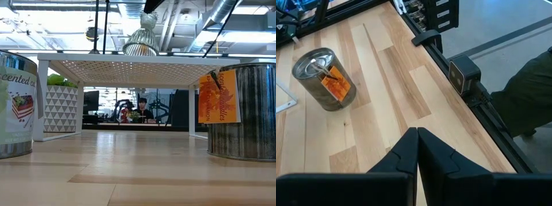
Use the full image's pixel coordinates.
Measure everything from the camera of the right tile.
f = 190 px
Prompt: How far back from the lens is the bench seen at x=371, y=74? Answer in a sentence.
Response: Relative to the camera, the bench seen at x=371, y=74 sits at a depth of 15.8 inches.

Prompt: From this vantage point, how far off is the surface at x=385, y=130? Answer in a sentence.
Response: The distance between the lens and the surface at x=385, y=130 is 12.1 inches.

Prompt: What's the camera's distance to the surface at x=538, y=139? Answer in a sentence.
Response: Along the camera's viewing axis, the surface at x=538, y=139 is 40.5 inches out.

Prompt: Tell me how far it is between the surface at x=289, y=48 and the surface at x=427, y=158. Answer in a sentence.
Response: The vector from the surface at x=289, y=48 to the surface at x=427, y=158 has a length of 25.7 inches.

